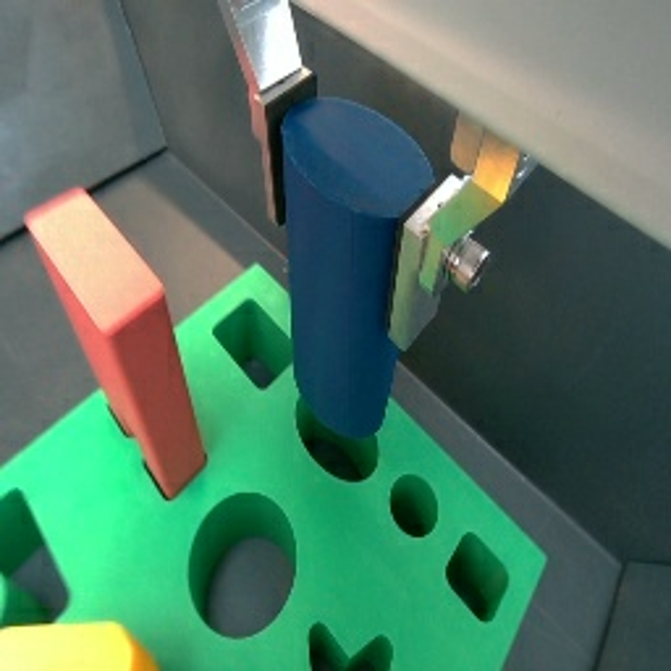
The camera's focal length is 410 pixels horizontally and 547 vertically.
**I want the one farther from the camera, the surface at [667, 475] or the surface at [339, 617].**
The surface at [667, 475]

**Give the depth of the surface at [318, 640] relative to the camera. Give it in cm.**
Around 20.5 centimeters

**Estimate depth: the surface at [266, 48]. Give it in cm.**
Around 14.0 centimeters

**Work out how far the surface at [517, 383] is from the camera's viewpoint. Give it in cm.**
Around 27.4 centimeters

